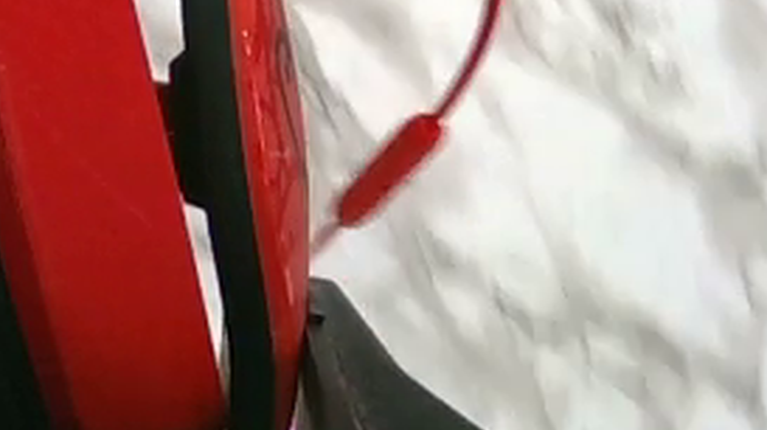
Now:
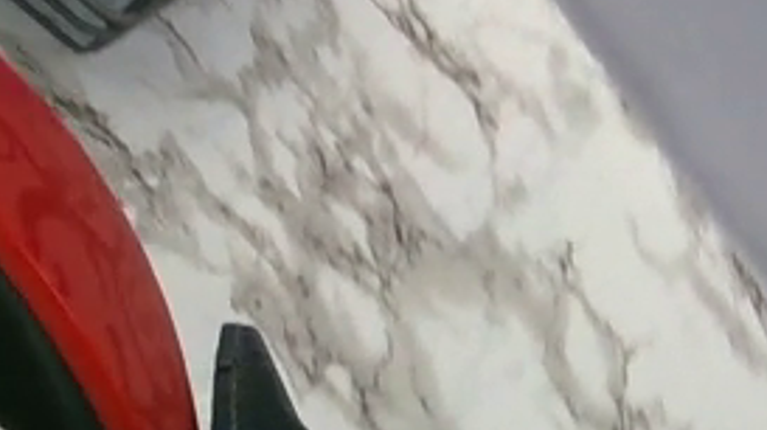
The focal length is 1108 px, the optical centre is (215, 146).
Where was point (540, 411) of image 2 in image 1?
out of view
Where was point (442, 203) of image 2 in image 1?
out of view
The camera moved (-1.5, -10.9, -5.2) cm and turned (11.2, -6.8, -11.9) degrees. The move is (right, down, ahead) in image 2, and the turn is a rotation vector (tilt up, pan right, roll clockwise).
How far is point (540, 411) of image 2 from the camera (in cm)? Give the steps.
In image 1: out of view, so can't triangulate
Estimated depth ≈ 45.8 cm
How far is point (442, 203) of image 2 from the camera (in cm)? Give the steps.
In image 1: out of view, so can't triangulate
Estimated depth ≈ 47.3 cm
